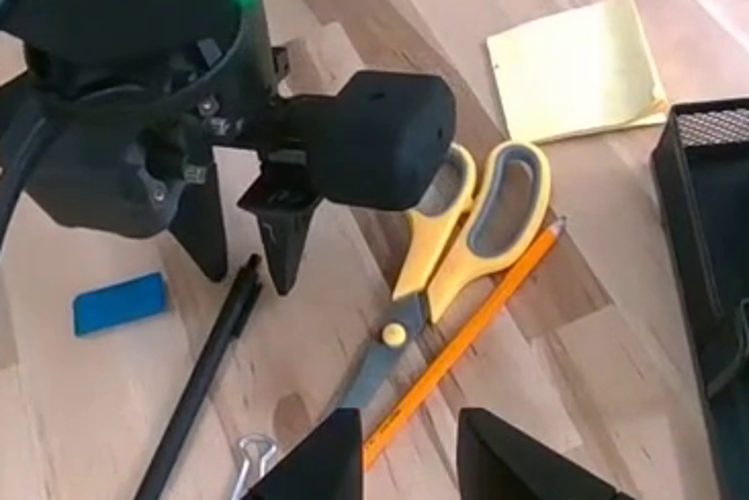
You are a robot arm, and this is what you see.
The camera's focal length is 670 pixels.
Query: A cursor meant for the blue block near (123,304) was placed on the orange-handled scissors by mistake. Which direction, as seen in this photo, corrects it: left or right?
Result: left
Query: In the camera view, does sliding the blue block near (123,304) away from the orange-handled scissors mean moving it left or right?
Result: left
